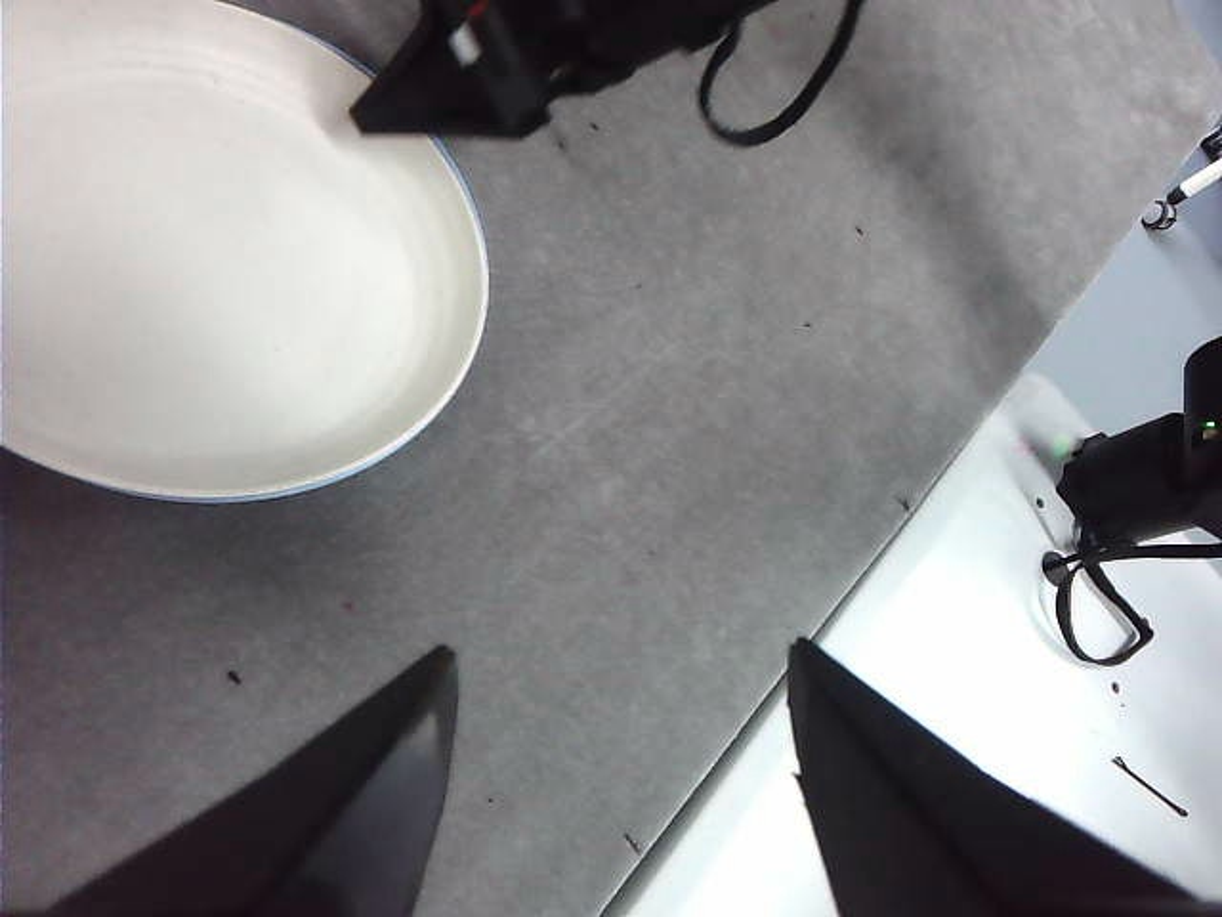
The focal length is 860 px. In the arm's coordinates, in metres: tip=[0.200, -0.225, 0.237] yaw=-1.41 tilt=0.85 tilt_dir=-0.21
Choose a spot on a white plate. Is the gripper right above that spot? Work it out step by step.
White plate: pixel (249, 281)
Going straight down, the gripper lands at: (394, 775)
Gap right in the picture ≈ -0.076 m
Gap up in the picture ≈ 0.173 m
Picture right, in the arm's axes = (cos(yaw), sin(yaw)) = (cos(-1.41), sin(-1.41)) = (0.160, -0.987)
Picture up, in the arm's axes = (-sin(yaw), cos(yaw)) = (0.987, 0.160)
Move = gap right × picture right + gap up × picture up = -0.076 × (0.160, -0.987) + 0.173 × (0.987, 0.160) = (0.159, 0.103) m
Goal = tip + move = (0.200, -0.225) + (0.159, 0.103) = (0.359, -0.122) m
Distance to move = √(0.159² + 0.103²) = 0.189 m
Lined up (within 0.02 m)? 0.189 ≥ 0.02, so no
